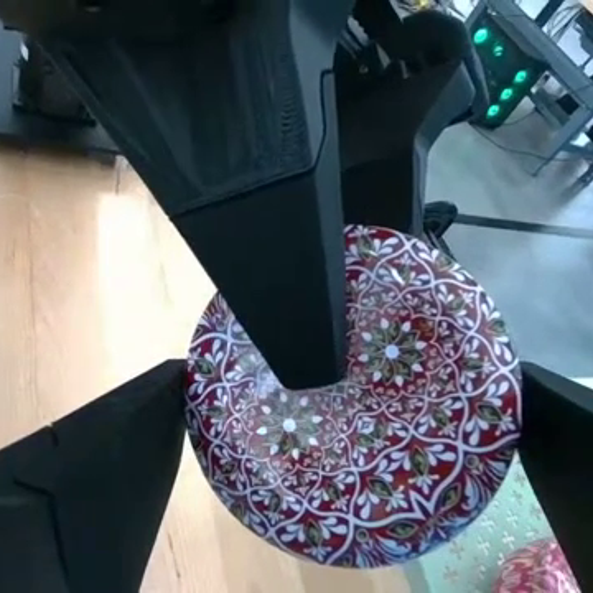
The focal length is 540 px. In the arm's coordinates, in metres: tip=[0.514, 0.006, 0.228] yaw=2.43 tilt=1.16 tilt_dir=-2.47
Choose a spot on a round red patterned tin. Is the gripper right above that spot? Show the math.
Round red patterned tin: at (356, 466)
Going straight down, the gripper lands at: (355, 384)
Gap right in the image ≈ -0.003 m
Gap up in the image ≈ -0.020 m
Image right, in the arm's axes = (cos(yaw), sin(yaw)) = (cos(2.43), sin(2.43)) = (-0.757, 0.653)
Image up, in the arm's axes = (-sin(yaw), cos(yaw)) = (-0.653, -0.757)
Move = gap right · image right + gap up · image up = -0.003 · (-0.757, 0.653) + (-0.020) · (-0.653, -0.757) = (0.015, 0.013) m
Target = tip + move = (0.514, 0.006) + (0.015, 0.013) = (0.529, 0.019) m
Distance to move = √(0.015² + 0.013²) = 0.01985 m
Lined up (within 0.02 m)? 0.01985 < 0.02, so yes
